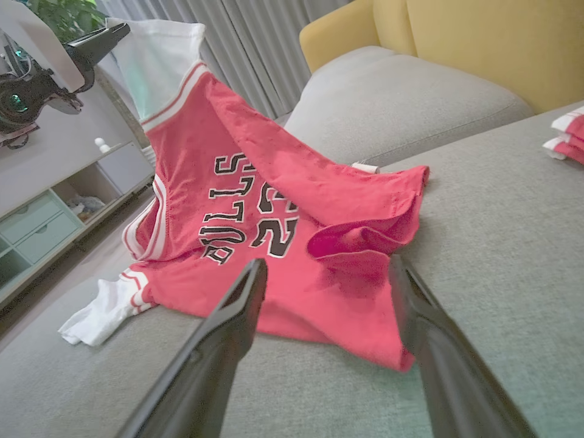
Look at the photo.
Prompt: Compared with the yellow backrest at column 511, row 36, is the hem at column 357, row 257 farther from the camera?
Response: No.

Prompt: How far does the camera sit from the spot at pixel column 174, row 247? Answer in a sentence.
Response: In this image, the depth of the spot at pixel column 174, row 247 is roughly 395 mm.

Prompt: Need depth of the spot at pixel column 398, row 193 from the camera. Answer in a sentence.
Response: The spot at pixel column 398, row 193 lies at roughly 249 mm from the camera.

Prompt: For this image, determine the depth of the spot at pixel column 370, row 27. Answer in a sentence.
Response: Measured from the camera, the spot at pixel column 370, row 27 is 2340 mm away.

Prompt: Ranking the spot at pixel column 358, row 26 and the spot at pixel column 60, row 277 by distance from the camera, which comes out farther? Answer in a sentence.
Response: Looking at the spot at pixel column 358, row 26 and the spot at pixel column 60, row 277, the one further back is the spot at pixel column 358, row 26.

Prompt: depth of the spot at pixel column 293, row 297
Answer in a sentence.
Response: The spot at pixel column 293, row 297 is at a depth of 201 mm.

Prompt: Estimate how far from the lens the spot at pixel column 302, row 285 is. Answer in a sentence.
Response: From the viewpoint of this photo, the spot at pixel column 302, row 285 is 215 mm away.

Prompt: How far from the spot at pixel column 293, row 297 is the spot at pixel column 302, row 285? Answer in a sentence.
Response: The spot at pixel column 302, row 285 and the spot at pixel column 293, row 297 sit about 16 mm from each other.

